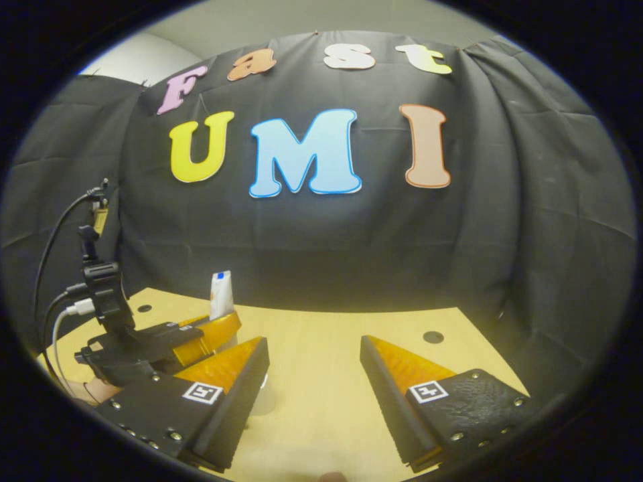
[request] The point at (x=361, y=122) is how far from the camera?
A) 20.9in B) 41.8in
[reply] A
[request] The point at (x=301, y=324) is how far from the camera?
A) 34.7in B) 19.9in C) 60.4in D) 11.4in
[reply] B
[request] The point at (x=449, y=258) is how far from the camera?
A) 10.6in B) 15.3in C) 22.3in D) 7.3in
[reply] C
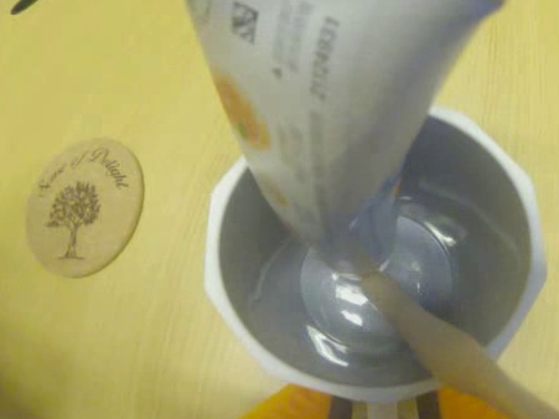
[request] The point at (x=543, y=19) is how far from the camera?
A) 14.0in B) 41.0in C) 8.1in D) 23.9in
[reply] C
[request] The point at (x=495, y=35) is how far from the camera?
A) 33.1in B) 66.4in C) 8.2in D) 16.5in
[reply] C
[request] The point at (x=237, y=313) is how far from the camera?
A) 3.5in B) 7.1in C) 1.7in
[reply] A
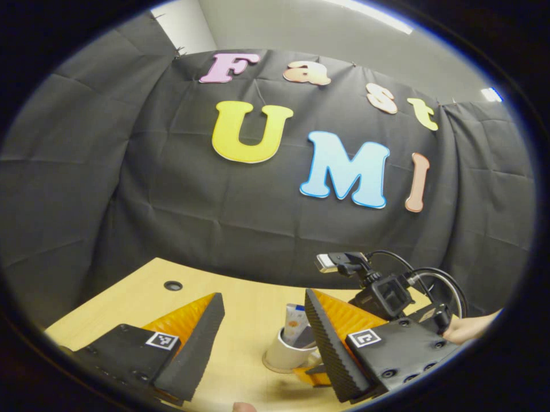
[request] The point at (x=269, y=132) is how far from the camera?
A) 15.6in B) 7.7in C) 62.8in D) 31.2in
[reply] D
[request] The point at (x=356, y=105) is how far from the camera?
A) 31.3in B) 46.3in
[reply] A
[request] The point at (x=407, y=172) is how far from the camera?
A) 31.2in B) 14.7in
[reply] A
